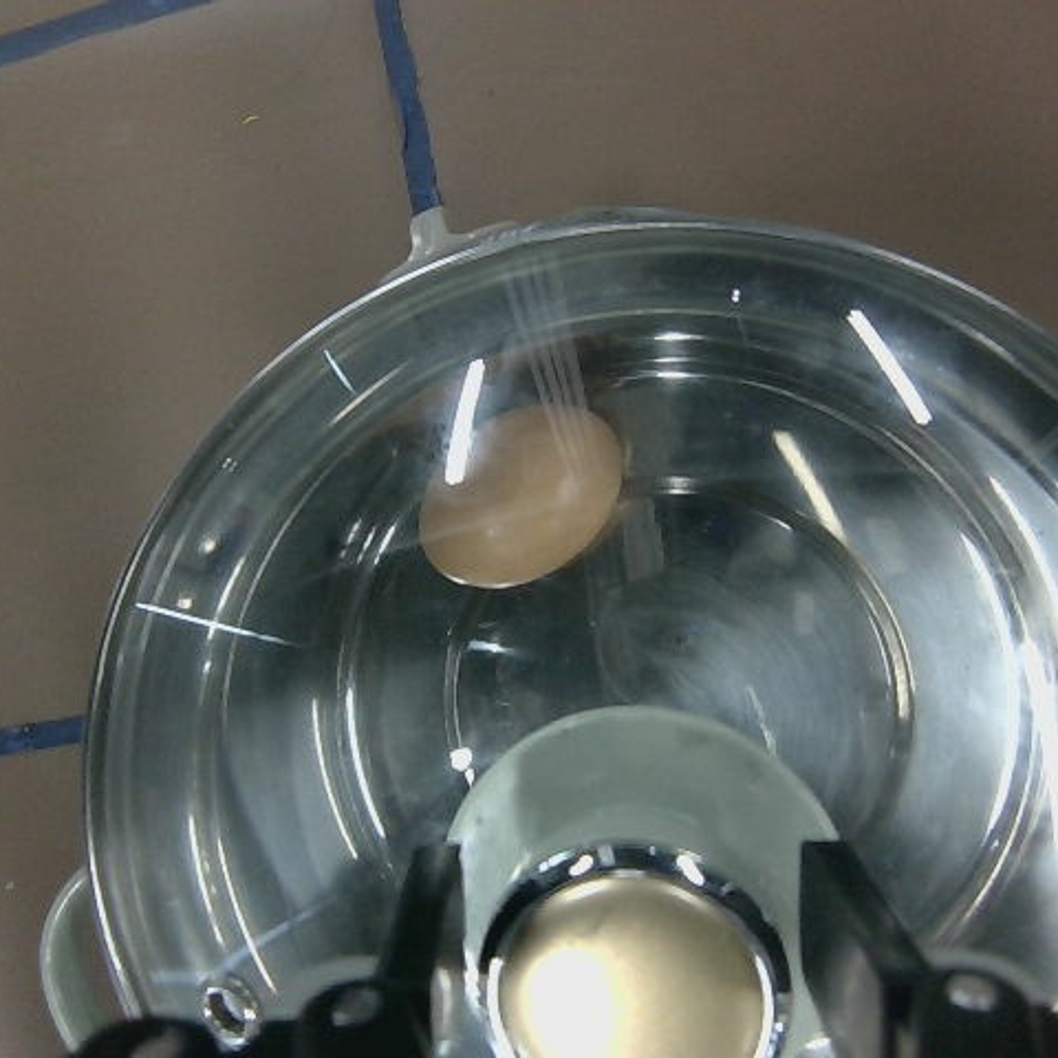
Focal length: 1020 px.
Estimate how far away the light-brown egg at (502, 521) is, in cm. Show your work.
Real span ≈ 5.9 cm
Endpoints: (454, 580), (593, 414)
Apparent span = √((593 − 454)² + (580 − 414)²) = 217 px
Depth = focal length × real span ÷ apparent span = 1020 × 5.9 ÷ 217 = 27.7 cm
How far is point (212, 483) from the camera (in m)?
0.216
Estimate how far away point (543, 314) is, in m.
0.211
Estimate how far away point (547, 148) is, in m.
0.324
